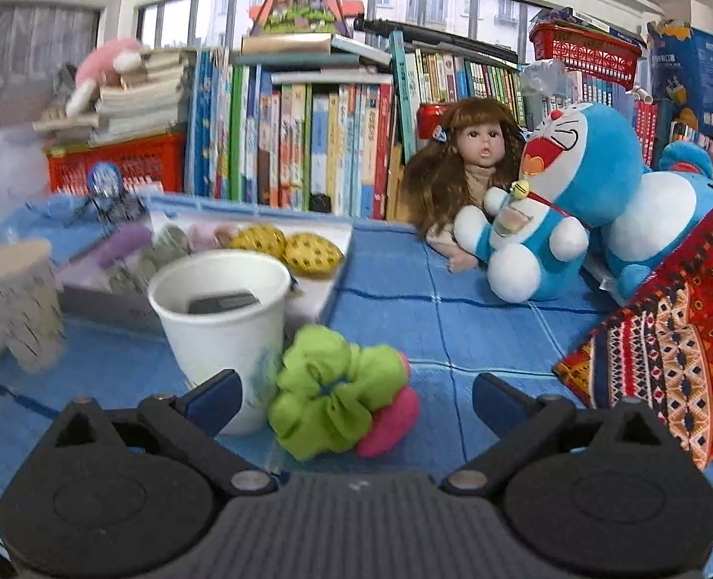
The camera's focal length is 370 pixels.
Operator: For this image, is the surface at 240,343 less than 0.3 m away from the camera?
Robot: Yes
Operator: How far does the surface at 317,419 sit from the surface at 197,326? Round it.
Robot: 0.08 m
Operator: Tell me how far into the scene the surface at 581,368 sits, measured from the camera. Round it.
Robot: 0.25 m
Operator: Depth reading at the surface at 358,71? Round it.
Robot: 0.54 m
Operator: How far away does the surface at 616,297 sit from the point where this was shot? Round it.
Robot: 0.34 m
